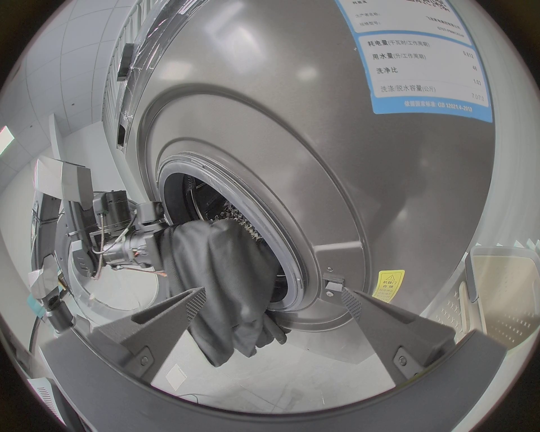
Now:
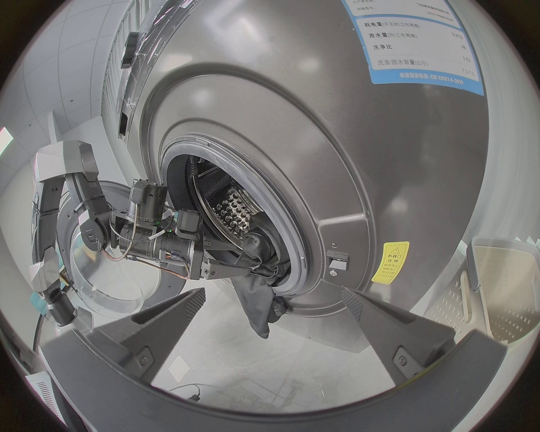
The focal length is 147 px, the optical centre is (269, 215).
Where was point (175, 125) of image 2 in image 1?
[170, 143]
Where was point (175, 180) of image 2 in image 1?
[172, 194]
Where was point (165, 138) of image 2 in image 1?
[161, 155]
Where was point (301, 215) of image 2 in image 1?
[297, 239]
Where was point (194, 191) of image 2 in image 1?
[191, 204]
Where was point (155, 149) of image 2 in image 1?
[152, 165]
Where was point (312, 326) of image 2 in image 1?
[310, 339]
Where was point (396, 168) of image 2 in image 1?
[393, 200]
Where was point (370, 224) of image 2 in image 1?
[366, 251]
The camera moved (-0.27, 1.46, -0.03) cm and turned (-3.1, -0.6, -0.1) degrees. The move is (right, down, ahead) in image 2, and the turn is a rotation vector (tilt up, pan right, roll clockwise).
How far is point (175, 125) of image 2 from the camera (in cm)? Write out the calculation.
Match in image 1: (170, 143)
Lens distortion: too large to triangulate
Depth ≈ 14.3 cm
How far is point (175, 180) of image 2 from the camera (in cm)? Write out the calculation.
Match in image 1: (172, 194)
Lens distortion: too large to triangulate
Depth ≈ 25.8 cm
